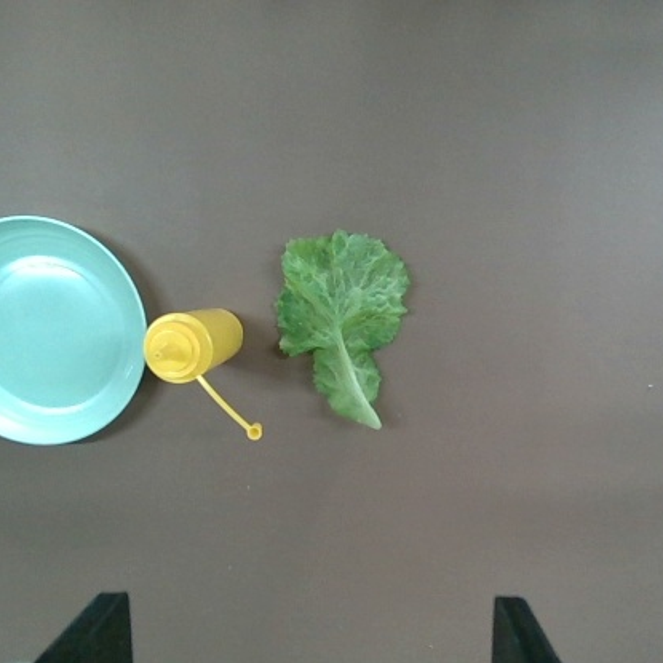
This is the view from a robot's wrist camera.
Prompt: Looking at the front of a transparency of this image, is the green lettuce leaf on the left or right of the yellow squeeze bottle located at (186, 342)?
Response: right

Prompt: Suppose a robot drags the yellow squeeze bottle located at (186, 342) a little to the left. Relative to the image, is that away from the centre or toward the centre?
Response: away from the centre

